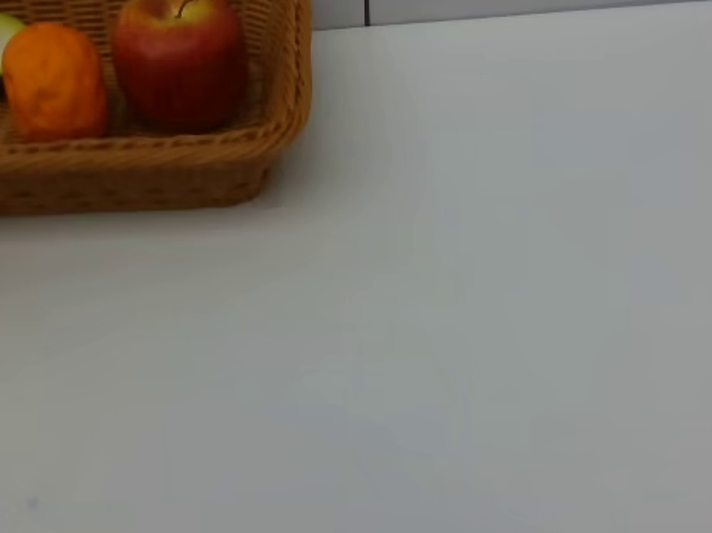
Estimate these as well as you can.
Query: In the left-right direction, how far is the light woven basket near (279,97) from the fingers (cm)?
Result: left: 3.3 centimeters
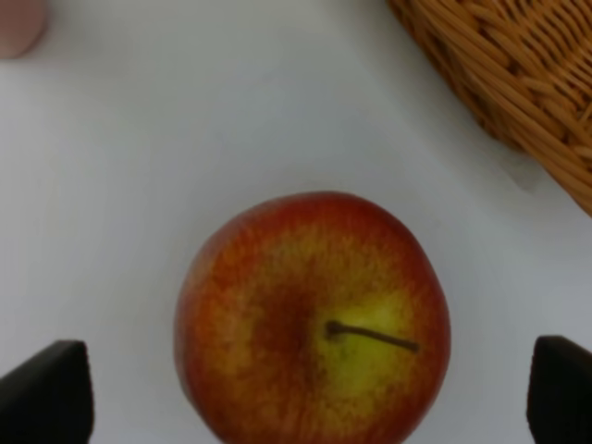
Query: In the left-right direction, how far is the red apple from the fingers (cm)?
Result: left: 0.1 centimeters
